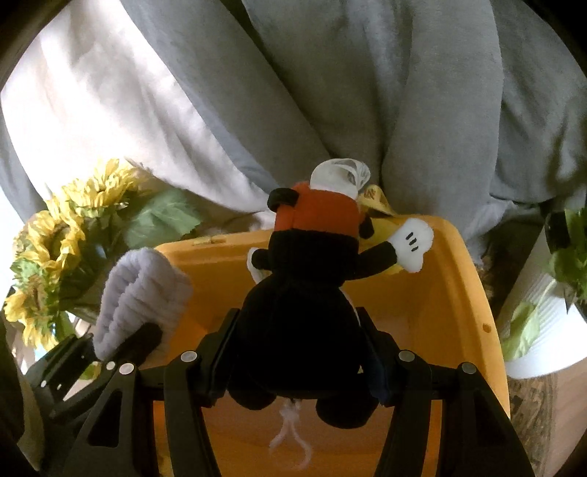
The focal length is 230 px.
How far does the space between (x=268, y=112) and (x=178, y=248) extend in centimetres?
15.2

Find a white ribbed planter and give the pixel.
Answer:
(543, 312)

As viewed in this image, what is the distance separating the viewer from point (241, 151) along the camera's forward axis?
10.98 inches

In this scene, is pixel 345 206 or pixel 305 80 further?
pixel 305 80

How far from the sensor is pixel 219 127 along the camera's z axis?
25.4 cm

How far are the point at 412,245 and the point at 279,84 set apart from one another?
14.8 cm

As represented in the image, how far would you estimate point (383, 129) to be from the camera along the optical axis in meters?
0.169

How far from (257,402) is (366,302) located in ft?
0.488

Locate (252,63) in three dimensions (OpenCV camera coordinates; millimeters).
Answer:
(-32, -137, 119)

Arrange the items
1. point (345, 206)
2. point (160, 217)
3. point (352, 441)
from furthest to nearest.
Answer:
point (160, 217), point (352, 441), point (345, 206)

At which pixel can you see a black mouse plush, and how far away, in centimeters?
[301,316], 8.7 centimeters

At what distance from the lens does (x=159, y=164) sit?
0.734 ft

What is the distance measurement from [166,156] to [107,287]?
178mm

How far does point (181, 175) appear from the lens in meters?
0.244

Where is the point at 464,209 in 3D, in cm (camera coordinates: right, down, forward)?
(16.6, -4.2, 17.5)

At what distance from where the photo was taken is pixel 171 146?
22.5cm

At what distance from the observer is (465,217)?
0.604ft

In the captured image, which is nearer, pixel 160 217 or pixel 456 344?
pixel 456 344

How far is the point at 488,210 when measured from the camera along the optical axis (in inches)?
8.65
